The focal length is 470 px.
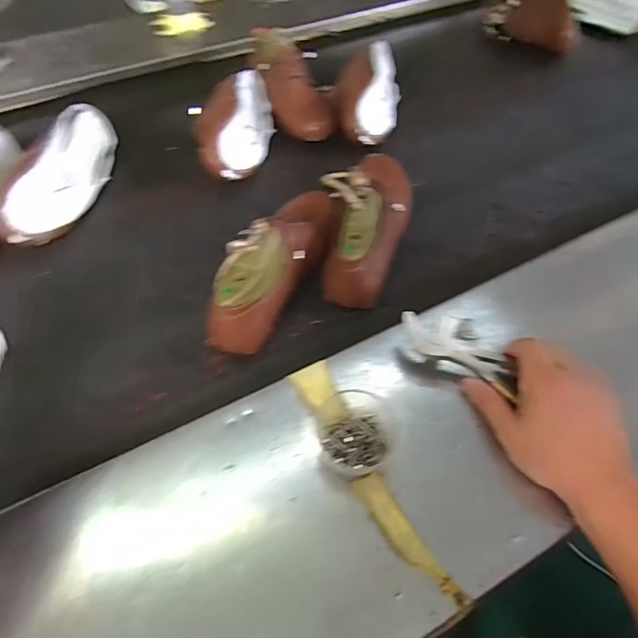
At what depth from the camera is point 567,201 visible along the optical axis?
0.610 m

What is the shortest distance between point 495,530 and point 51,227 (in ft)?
1.892

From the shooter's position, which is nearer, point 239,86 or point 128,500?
point 128,500

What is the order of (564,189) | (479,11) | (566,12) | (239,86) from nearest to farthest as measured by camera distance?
(564,189) < (239,86) < (566,12) < (479,11)

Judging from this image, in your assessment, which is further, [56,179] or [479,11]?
[479,11]

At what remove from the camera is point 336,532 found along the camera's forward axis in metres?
0.356

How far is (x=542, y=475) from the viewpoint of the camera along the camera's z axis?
36.5 centimetres

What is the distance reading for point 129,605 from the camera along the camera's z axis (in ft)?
1.077

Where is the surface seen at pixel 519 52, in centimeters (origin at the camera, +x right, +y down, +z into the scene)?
(38.9, -51.7, 91.0)

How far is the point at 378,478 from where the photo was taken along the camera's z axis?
0.380 m

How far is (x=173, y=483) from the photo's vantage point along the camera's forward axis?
1.222ft

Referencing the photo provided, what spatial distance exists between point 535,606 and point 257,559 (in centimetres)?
73.5

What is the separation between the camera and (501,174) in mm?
646

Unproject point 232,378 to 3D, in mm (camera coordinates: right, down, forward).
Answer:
(-88, 61, 480)

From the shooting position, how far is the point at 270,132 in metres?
0.716

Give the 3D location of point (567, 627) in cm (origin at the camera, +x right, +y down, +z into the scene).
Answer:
(42.1, 52.2, 79.4)

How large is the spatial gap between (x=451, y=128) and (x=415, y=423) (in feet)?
1.612

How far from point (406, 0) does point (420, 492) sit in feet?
3.259

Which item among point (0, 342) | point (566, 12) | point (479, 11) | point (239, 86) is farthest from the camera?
point (479, 11)

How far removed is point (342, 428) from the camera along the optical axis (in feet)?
1.243

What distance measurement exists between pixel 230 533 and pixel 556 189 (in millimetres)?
593

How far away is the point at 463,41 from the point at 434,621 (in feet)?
3.285

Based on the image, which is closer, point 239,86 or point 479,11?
point 239,86
